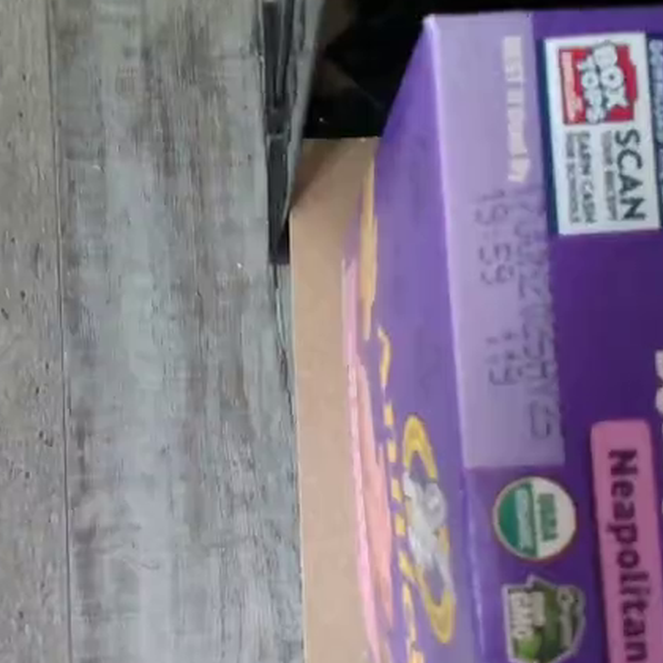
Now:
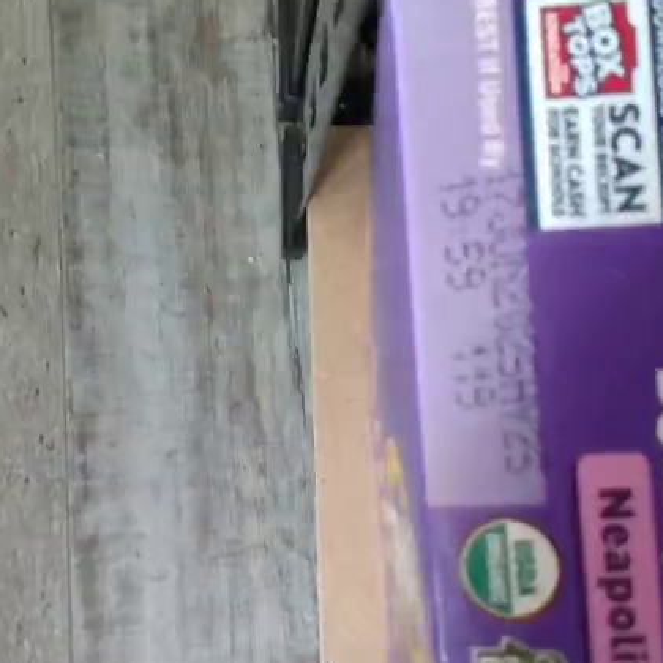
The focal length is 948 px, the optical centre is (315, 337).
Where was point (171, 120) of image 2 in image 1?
[163, 134]
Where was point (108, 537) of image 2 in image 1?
[104, 529]
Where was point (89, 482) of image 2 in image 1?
[86, 476]
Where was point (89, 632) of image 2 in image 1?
[86, 618]
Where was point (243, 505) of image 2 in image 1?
[233, 499]
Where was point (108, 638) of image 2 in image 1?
[105, 624]
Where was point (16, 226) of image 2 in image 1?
[17, 234]
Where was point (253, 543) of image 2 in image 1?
[242, 535]
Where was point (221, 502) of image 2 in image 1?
[212, 495]
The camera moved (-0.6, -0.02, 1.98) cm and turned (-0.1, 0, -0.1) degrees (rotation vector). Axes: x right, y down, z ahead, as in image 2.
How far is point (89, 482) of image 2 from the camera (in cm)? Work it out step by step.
Match in image 1: (86, 476)
Lens distortion: small
Without the rotation = (86, 476) rotated by (0.1, 0, 0.1) degrees = (86, 474)
Shift in y = 474 - 482 = -8 px, too small to triangulate
Estimated depth: about 36.0 cm
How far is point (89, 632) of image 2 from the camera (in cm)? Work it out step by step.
Match in image 1: (86, 618)
Lens distortion: small
Without the rotation = (86, 618) rotated by (0.1, 0, 0.1) degrees = (86, 616)
Shift in y = 616 - 632 = -16 px
Pixels from centre = 616 - 337 = 279 px
Depth = (focal length * move down - pixels from centre * move ahead) / shift = (948 * (-0.02) - 279 * 1.98) / (-16) = (-18.96 - 552.42) / (-16) = -571.38 / (-16) = 35.7 cm
